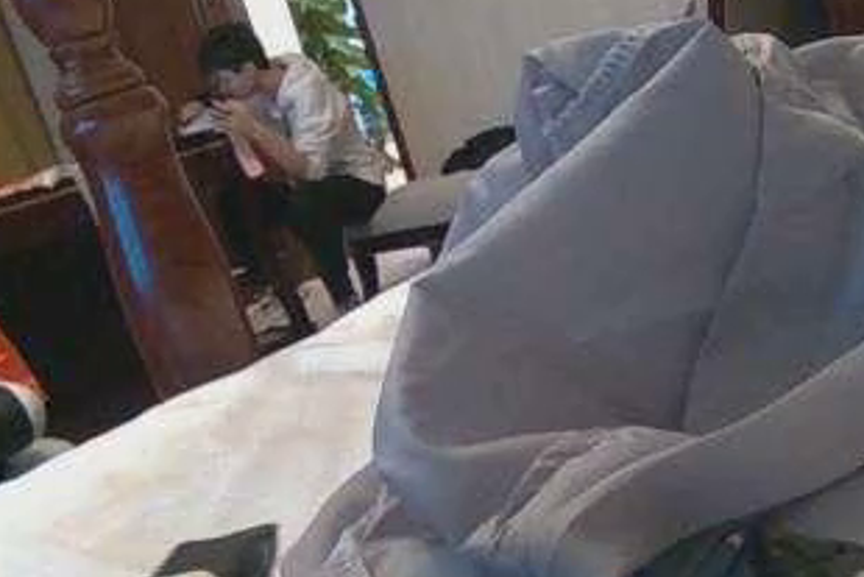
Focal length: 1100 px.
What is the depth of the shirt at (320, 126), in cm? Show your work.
Real size: about 48.7 cm
Opposite edges: (277, 56), (351, 175)
Size in the image = sqrt((351 - 277)^2 + (175 - 56)^2) = 140 px
Depth = focal length * real size / size in the image = 1100 * 48.7 / 140 = 382.6 cm
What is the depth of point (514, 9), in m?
4.237
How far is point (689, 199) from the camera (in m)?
0.295
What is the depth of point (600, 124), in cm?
30.4
